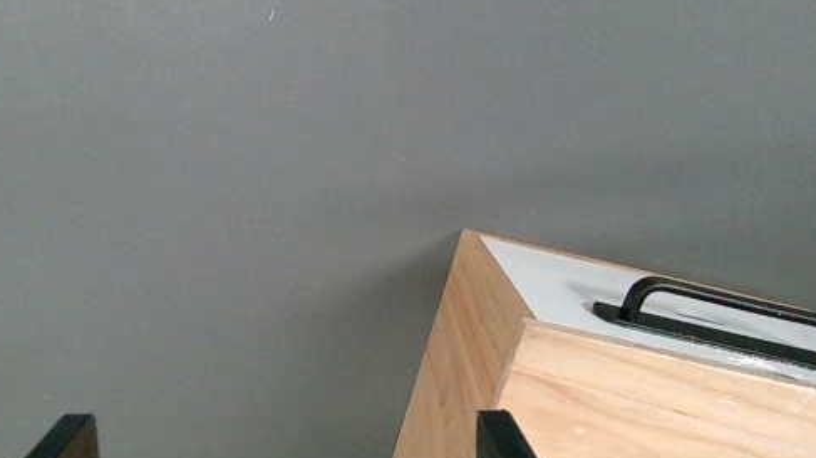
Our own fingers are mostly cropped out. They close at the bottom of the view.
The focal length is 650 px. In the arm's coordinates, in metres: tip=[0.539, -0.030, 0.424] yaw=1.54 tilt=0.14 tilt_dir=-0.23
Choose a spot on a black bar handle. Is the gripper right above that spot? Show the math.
Black bar handle: at (647, 286)
Spot straight below the gripper: (331, 171)
Offset right in the image ≈ 0.218 m
Offset up in the image ≈ -0.056 m
Image right, in the arm's axes = (cos(yaw), sin(yaw)) = (cos(1.54), sin(1.54)) = (0.031, 1.000)
Image up, in the arm's axes = (-sin(yaw), cos(yaw)) = (-1.000, 0.031)
Move = offset right × image right + offset up × image up = 0.218 × (0.031, 1.000) + (-0.056) × (-1.000, 0.031) = (0.063, 0.216) m
Target = tip + move = (0.539, -0.030) + (0.063, 0.216) = (0.602, 0.186) m
Distance to move = √(0.063² + 0.216²) = 0.225 m
Lined up (within 0.02 m)? 0.225 ≥ 0.02, so no
